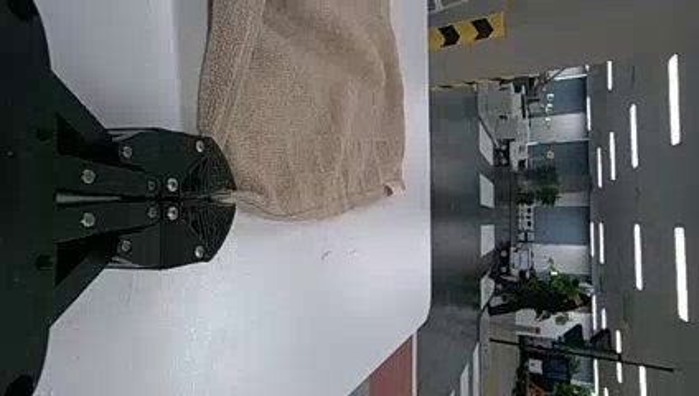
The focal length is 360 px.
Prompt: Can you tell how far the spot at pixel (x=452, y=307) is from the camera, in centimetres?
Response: The spot at pixel (x=452, y=307) sits about 432.2 centimetres away.

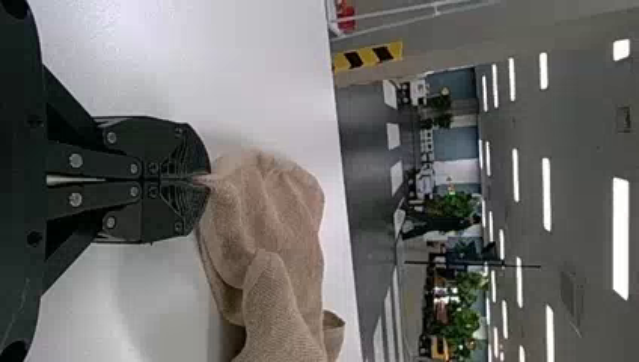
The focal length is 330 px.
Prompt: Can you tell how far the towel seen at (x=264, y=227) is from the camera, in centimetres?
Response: The towel seen at (x=264, y=227) sits about 31.3 centimetres away.

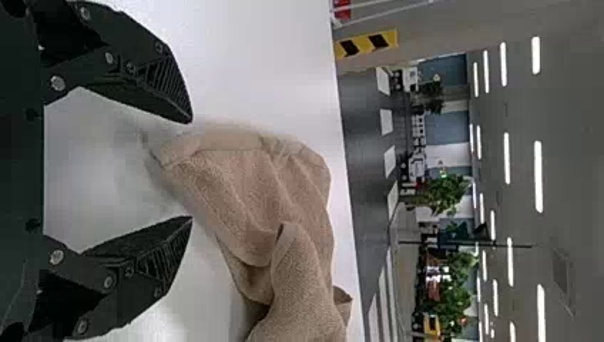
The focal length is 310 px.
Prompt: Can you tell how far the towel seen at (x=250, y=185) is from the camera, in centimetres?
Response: The towel seen at (x=250, y=185) sits about 28.2 centimetres away.

